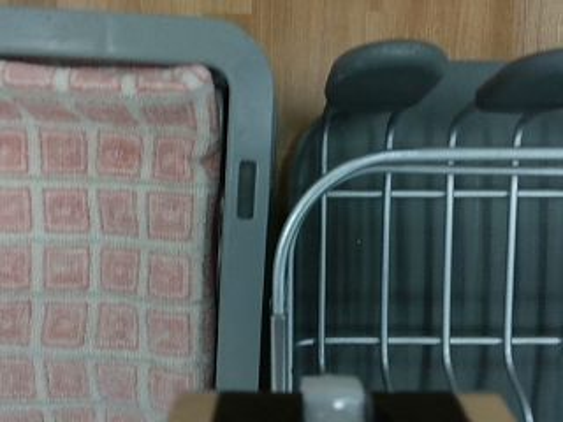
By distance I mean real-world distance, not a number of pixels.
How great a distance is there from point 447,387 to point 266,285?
144 mm

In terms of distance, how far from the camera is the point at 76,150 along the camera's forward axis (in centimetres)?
20.8

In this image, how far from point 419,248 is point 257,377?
0.126 m

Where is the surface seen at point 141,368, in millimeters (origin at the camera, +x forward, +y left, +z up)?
(212, 58, -62)

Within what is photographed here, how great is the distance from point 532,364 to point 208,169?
206mm

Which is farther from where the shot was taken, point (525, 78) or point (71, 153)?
point (71, 153)

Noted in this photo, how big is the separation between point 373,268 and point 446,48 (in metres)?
0.131

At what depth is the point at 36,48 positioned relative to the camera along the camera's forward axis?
18.5cm

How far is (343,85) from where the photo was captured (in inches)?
7.34

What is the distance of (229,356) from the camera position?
196mm

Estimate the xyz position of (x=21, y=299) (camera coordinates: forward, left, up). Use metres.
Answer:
(0.213, 0.106, -0.035)

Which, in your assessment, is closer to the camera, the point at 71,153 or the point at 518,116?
the point at 71,153

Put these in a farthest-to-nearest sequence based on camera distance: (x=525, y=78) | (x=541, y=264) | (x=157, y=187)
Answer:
1. (x=541, y=264)
2. (x=157, y=187)
3. (x=525, y=78)

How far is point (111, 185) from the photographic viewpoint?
0.204 metres

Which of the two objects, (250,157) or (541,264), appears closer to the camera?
(250,157)

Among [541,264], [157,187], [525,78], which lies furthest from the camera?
[541,264]

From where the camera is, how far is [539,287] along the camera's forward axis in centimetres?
28.7

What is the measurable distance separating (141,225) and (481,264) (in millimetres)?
179

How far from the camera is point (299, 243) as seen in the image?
27.9cm

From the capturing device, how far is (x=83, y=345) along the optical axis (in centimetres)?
21.4

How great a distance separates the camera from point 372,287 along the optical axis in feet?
0.935

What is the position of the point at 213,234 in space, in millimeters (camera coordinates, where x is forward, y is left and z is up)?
(207, 30, -9)

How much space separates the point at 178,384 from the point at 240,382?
0.092 ft
